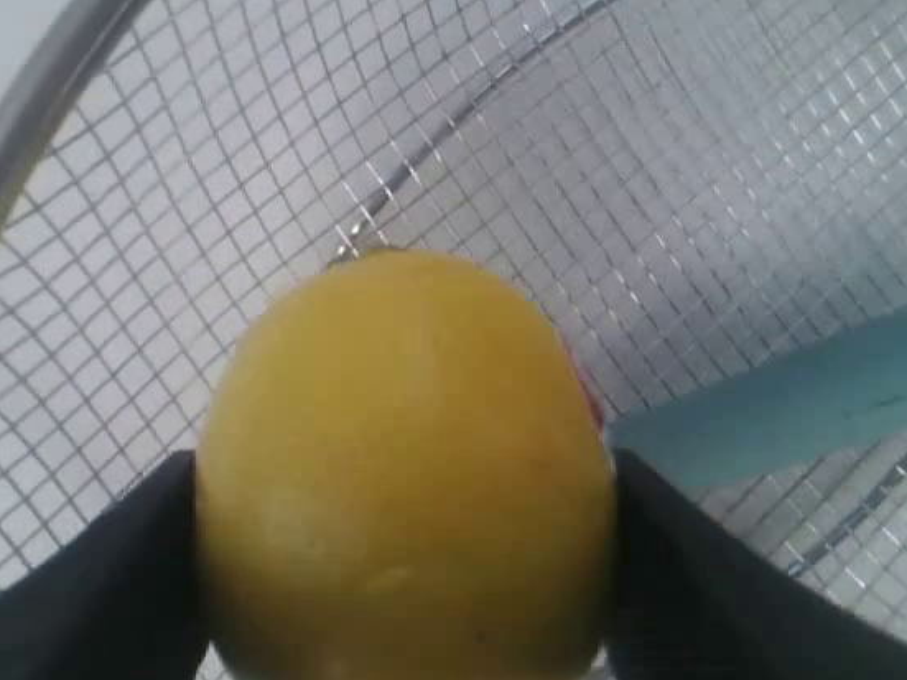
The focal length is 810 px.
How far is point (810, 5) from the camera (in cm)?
19.7
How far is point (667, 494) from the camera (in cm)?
9.9
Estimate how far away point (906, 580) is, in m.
0.19
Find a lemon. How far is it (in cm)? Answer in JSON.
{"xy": [405, 501], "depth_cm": 8.8}
